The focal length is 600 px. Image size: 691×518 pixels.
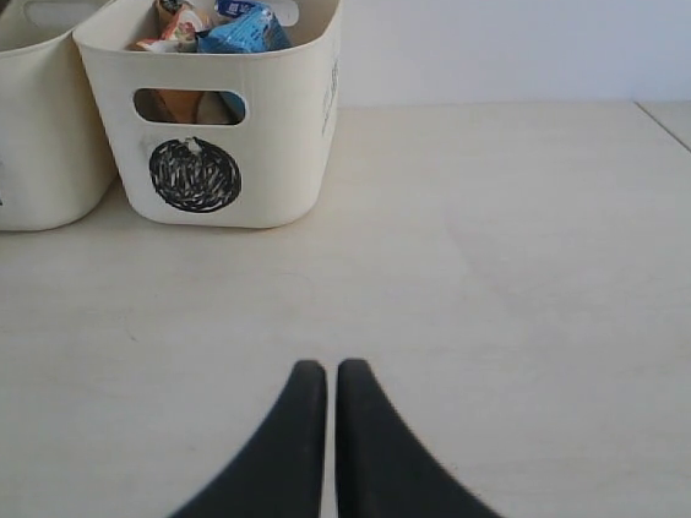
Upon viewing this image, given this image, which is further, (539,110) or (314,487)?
(539,110)

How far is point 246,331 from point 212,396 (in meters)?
0.053

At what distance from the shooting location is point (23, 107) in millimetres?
407

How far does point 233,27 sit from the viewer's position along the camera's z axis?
1.501 feet

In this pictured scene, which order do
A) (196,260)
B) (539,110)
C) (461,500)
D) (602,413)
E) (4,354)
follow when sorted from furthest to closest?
(539,110), (196,260), (4,354), (602,413), (461,500)

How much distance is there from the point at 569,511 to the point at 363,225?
0.843 feet

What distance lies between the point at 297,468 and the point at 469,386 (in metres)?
0.285

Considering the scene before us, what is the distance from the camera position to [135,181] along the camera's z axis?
455 millimetres

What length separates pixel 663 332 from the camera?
0.383 meters

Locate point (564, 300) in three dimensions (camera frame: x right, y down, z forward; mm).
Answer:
(146, 28, 407)

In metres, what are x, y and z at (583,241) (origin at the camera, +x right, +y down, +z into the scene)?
(0.181, -0.013, 0.462)

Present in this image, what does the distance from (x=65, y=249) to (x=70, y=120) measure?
0.317 feet

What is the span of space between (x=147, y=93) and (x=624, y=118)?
19.25 inches

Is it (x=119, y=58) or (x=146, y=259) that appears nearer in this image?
(x=119, y=58)

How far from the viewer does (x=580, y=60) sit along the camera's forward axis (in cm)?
64.5

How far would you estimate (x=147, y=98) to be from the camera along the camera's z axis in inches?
16.51

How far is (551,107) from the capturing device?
2.192ft

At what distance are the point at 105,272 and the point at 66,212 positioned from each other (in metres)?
0.074

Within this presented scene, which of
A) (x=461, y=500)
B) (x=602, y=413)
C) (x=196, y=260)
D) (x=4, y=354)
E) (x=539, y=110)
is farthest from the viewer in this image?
(x=539, y=110)

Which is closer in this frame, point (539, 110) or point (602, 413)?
point (602, 413)

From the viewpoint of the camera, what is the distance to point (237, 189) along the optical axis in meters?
0.445

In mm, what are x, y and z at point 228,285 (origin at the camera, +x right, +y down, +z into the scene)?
(-82, 19, 423)

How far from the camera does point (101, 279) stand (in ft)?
1.409
